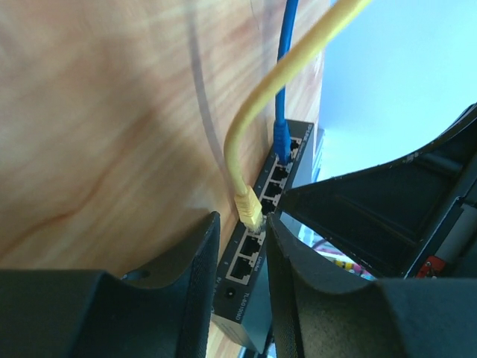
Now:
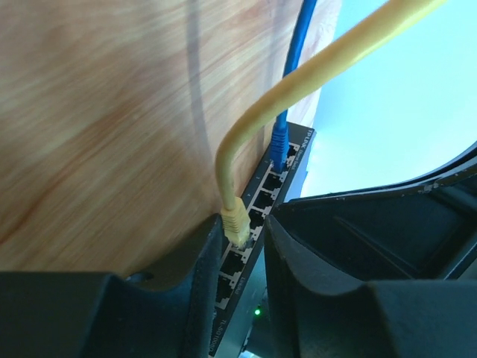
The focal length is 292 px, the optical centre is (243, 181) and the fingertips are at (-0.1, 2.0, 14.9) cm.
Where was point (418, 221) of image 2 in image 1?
[408, 190]
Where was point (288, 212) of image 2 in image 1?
[294, 197]
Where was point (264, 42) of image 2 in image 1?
[256, 52]
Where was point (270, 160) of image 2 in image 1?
[276, 154]
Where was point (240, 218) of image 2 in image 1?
[252, 203]
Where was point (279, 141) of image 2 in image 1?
[280, 135]
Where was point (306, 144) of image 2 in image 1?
[307, 137]
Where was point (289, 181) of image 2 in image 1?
[294, 171]
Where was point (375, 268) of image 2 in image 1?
[376, 236]
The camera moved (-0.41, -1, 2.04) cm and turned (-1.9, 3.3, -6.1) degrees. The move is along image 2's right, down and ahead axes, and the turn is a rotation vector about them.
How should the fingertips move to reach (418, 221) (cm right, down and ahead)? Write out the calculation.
In image 1: (408, 190)
Lens distortion: small
Without the rotation = (408, 190) rotated by (1.9, -3.3, 6.1) degrees = (385, 196)
Parallax in x = 385 - 418 = -33 px
Pixels from centre = 385 - 243 = 142 px
Depth = (focal length · move right - pixels from centre · move ahead) / parallax = (292 · (-0.41) - 142 · 2.04) / (-33) = (-119.72 - 289.68) / (-33) = -409.4 / (-33) = 12.4 cm
Right of the camera = (x - centre x) · depth / focal length = (418 - 243) · 12.4 / 292 = 7.4 cm
Down from the camera = (y - centre y) · depth / focal length = (221 - 181) · 12.4 / 292 = 1.7 cm
Offset = (right, down, depth) - fingertips = (7.4, 1.7, 12.4) - (-0.1, 2.0, 14.9) = (7.5, -0.3, -2.5) cm
Between the fingers? no
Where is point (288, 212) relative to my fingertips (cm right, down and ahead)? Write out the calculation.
In image 1: (294, 197)
Lens distortion: small
Without the rotation = (294, 197) rotated by (1.9, -3.3, 6.1) degrees = (275, 192)
Parallax in y = 192 - 212 = -20 px
Pixels from centre = 192 - 181 = 11 px
Depth = (focal length · move down - pixels from centre · move ahead) / parallax = (292 · (-1) - 11 · 2.04) / (-20) = (-292 - 22.44) / (-20) = -314.44 / (-20) = 15.7 cm
Right of the camera = (x - centre x) · depth / focal length = (288 - 243) · 15.7 / 292 = 2.4 cm
Down from the camera = (y - centre y) · depth / focal length = (212 - 181) · 15.7 / 292 = 1.7 cm
Offset = (right, down, depth) - fingertips = (2.4, 1.7, 15.7) - (-0.1, 2.0, 14.9) = (2.5, -0.3, 0.8) cm
Between the fingers? maybe
